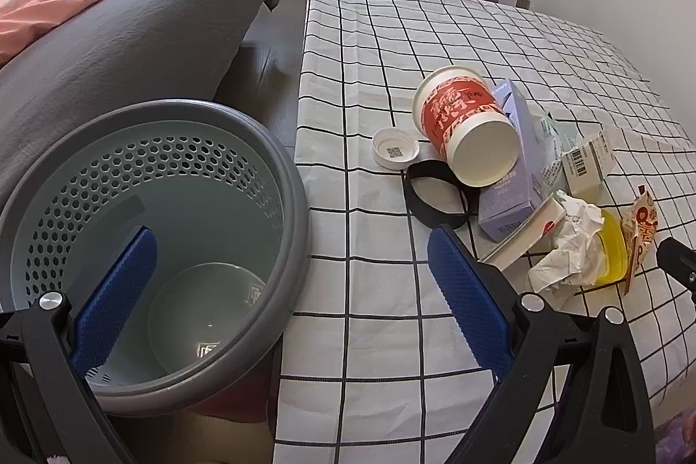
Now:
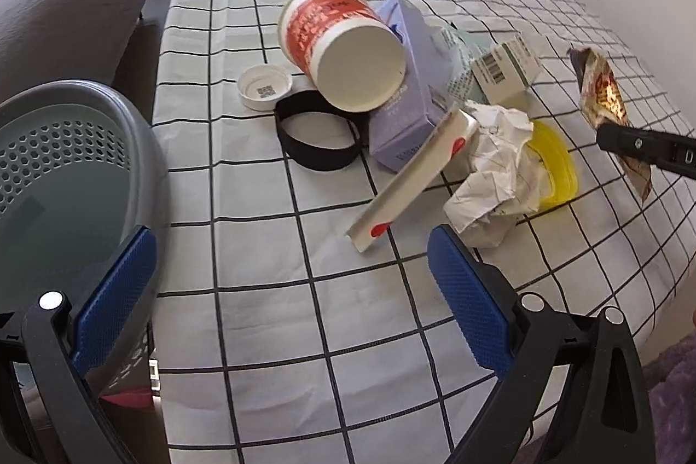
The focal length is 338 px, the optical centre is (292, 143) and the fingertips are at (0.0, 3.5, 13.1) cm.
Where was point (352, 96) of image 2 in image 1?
[474, 174]
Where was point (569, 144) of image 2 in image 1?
[625, 233]
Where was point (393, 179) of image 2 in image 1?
[497, 247]
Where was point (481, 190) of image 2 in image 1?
[558, 263]
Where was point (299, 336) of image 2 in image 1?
[404, 360]
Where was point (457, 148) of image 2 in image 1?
[547, 229]
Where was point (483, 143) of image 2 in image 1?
[566, 227]
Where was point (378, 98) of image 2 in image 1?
[492, 178]
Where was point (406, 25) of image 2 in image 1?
[518, 116]
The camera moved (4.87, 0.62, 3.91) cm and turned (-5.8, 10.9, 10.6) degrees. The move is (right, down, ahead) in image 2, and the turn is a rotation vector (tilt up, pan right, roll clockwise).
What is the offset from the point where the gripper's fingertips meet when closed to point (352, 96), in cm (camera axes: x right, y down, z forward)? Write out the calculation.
Match in image 1: (474, 174)
Lens distortion: too large to triangulate
Depth: about 18.8 cm
Right of the camera = (x - centre x) * depth / focal length = (352 - 292) * 18.8 / 338 = 3.3 cm
Down from the camera = (y - centre y) * depth / focal length = (96 - 143) * 18.8 / 338 = -2.6 cm
From the fingertips = (right, down, depth) - fingertips = (3.3, -2.6, 18.8) - (0.0, 3.5, 13.1) = (3.3, -6.1, 5.7) cm
Is that point where the fingertips would close? no
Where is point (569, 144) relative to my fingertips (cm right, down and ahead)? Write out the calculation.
Match in image 1: (625, 233)
Lens distortion: too large to triangulate
Depth: about 20.7 cm
Right of the camera: about 22.8 cm
Down from the camera: about 0.1 cm
From the fingertips = (right, down, depth) - fingertips = (22.8, 0.1, 20.7) - (0.0, 3.5, 13.1) = (22.8, -3.4, 7.6) cm
Is that point where the fingertips would close? no
